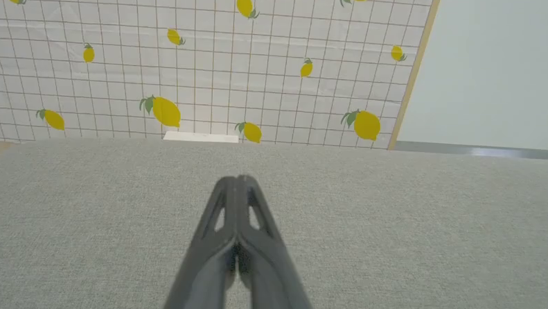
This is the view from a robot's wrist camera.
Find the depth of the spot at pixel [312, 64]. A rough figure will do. 0.95 m
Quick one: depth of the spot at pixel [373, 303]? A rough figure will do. 0.26 m
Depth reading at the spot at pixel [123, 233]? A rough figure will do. 0.29 m
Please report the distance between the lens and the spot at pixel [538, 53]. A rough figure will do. 1.20 m
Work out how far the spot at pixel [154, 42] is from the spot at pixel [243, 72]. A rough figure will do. 0.25 m
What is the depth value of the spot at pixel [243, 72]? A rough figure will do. 0.94 m
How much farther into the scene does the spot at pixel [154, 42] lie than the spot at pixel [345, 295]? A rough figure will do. 0.60 m
